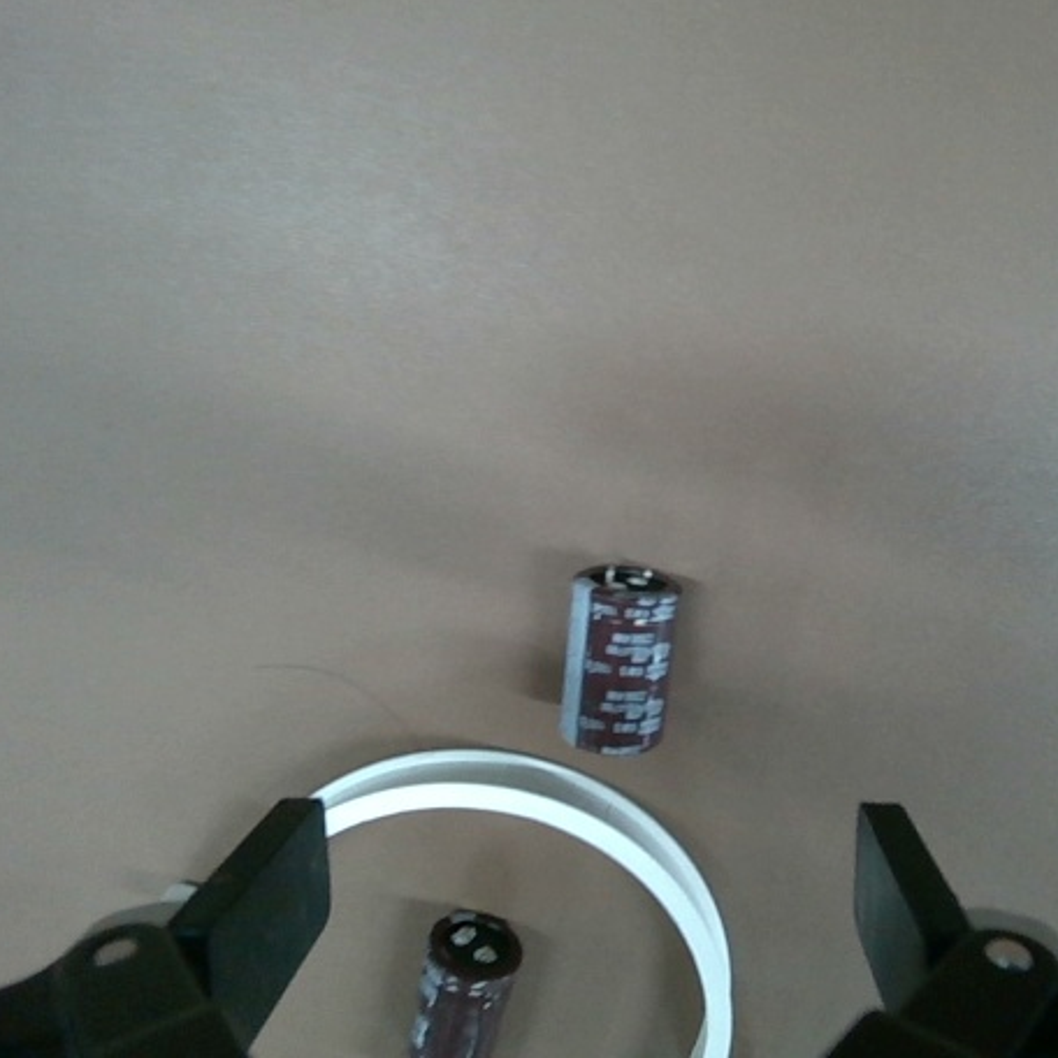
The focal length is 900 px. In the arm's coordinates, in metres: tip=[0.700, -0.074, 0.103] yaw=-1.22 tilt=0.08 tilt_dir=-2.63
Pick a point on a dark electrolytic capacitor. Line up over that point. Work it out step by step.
Dark electrolytic capacitor: pixel (622, 616)
Going straight down, the gripper lands at: (605, 694)
Offset right in the image ≈ 0.005 m
Offset up in the image ≈ 0.023 m
Image right, in the arm's axes = (cos(yaw), sin(yaw)) = (cos(-1.22), sin(-1.22)) = (0.344, -0.939)
Image up, in the arm's axes = (-sin(yaw), cos(yaw)) = (0.939, 0.344)
Move = offset right × image right + offset up × image up = 0.005 × (0.344, -0.939) + 0.023 × (0.939, 0.344) = (0.023, 0.003) m
Target = tip + move = (0.700, -0.074) + (0.023, 0.003) = (0.723, -0.071) m
Distance to move = √(0.023² + 0.003²) = 0.023 m
Lined up already (within 0.02 m)? 0.023 ≥ 0.02, so no
